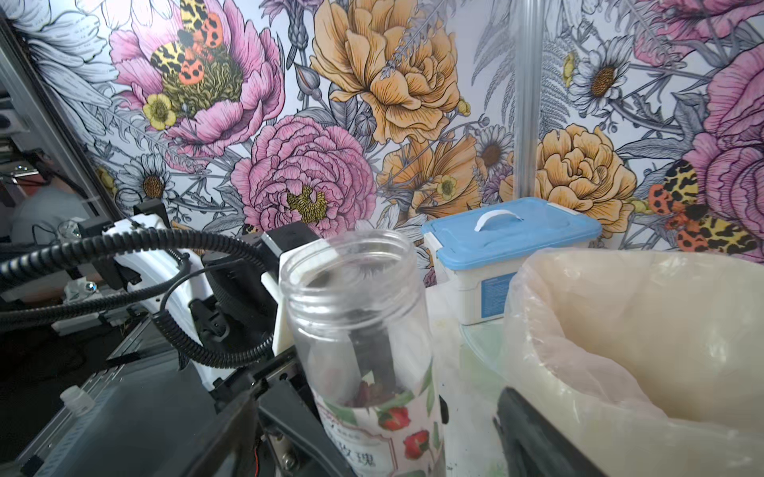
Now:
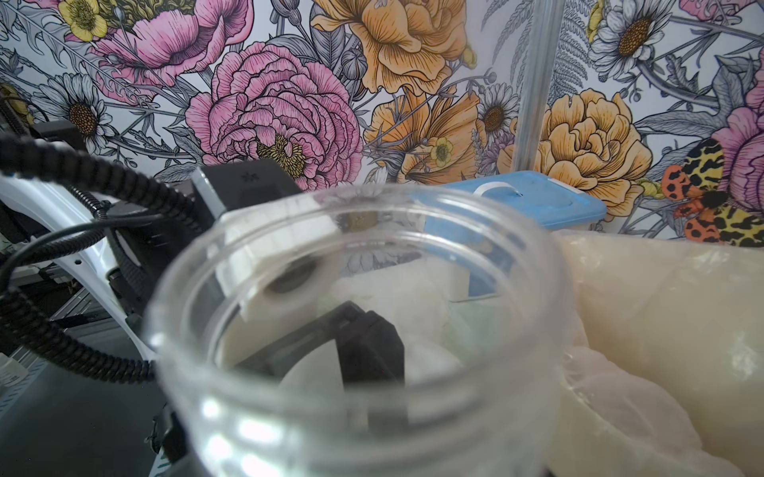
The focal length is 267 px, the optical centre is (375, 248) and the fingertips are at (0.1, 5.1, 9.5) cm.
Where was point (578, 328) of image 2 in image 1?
[554, 322]
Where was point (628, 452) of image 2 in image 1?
[581, 402]
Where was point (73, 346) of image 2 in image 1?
[192, 344]
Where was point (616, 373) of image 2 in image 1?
[579, 353]
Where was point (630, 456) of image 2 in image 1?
[583, 406]
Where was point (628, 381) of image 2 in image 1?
[588, 359]
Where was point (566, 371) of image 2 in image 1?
[539, 353]
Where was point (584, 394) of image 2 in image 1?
[551, 367]
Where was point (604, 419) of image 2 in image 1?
[565, 383]
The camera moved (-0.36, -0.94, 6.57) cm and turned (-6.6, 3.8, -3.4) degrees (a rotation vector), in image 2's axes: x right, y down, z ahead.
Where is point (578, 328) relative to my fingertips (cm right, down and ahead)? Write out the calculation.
Same point in image 1: (554, 322)
Lens distortion: small
With the camera's turn undone = (554, 322) rotated by (6.6, -3.8, 3.4) degrees = (522, 297)
Parallax in x = 522 - 578 = -56 px
Pixels from centre = 522 - 375 = 147 px
Depth = (focal length * move right - pixels from centre * move ahead) / parallax = (267 * (-0.36) - 147 * 6.57) / (-56) = (-96.12 - 965.79) / (-56) = -1061.91 / (-56) = 19.0 cm
Right of the camera ≈ 14.5 cm
Down from the camera ≈ 5.2 cm
Offset = (right, down, depth) - fingertips = (14.5, 5.2, 19.0) - (0.1, 5.1, 9.5) = (14.4, 0.1, 9.5) cm
Between the fingers? no
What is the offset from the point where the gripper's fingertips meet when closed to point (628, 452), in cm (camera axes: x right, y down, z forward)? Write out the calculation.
Same point in image 1: (581, 402)
Lens distortion: small
With the camera's turn undone = (581, 402) rotated by (6.6, -3.8, 3.4) degrees = (536, 368)
Parallax in x = 536 - 628 = -92 px
Pixels from centre = 536 - 375 = 161 px
Depth = (focal length * move right - pixels from centre * move ahead) / parallax = (267 * (-0.36) - 161 * 6.57) / (-92) = (-96.12 - 1057.77) / (-92) = -1153.89 / (-92) = 12.5 cm
Right of the camera ≈ 11.9 cm
Down from the camera ≈ 8.8 cm
Offset = (right, down, depth) - fingertips = (11.9, 8.8, 12.5) - (0.1, 5.1, 9.5) = (11.8, 3.7, 3.0) cm
Between the fingers? no
